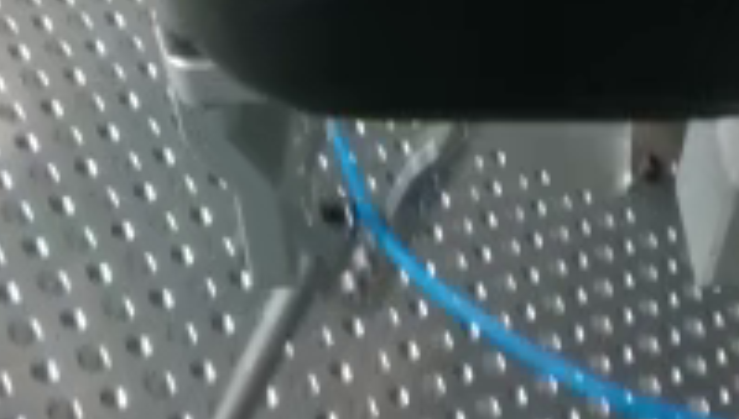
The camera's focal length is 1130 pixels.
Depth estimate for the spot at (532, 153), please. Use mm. 476 mm
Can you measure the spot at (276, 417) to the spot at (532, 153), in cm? 19.1 cm
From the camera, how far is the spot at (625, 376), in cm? 40.2 cm
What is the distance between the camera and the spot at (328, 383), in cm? 35.1 cm
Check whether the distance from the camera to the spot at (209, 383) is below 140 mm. No
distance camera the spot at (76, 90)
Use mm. 399 mm
